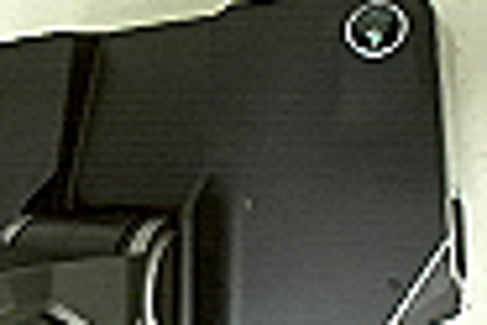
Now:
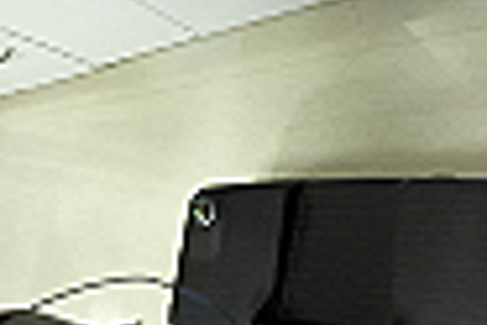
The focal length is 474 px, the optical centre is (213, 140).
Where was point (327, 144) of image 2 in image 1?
[138, 9]
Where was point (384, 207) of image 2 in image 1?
[198, 48]
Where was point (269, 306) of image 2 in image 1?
[49, 191]
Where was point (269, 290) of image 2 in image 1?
[50, 172]
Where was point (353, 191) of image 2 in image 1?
[160, 35]
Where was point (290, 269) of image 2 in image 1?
[81, 142]
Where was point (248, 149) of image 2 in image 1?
[43, 24]
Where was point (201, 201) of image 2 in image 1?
out of view
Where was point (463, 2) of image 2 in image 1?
out of view
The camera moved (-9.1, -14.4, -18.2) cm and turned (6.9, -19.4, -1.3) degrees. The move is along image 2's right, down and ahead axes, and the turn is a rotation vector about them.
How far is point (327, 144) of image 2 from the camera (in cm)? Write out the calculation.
Match in image 1: (138, 9)
Lens distortion: small
With the camera's turn undone = (138, 9) rotated by (-6.9, 19.4, 1.3) degrees = (302, 69)
Disparity in y = 69 - 144 = -75 px
Pixels from centre = 69 - 140 = -71 px
Depth = (focal length * move down - pixels from centre * move ahead) / disparity = (474 * (-14.4) - (-71) * (-18.2)) / (-75) = (-6825.6 - 1292.2) / (-75) = -8117.8 / (-75) = 108.2 cm
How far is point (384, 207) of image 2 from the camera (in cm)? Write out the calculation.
Match in image 1: (198, 48)
Lens distortion: small
With the camera's turn undone = (198, 48) rotated by (-6.9, 19.4, 1.3) degrees = (364, 105)
Disparity in y = 105 - 207 = -102 px
Pixels from centre = 105 - 140 = -35 px
Depth = (focal length * move down - pixels from centre * move ahead) / disparity = (474 * (-14.4) - (-35) * (-18.2)) / (-102) = (-6825.6 - 637) / (-102) = -7462.6 / (-102) = 73.2 cm
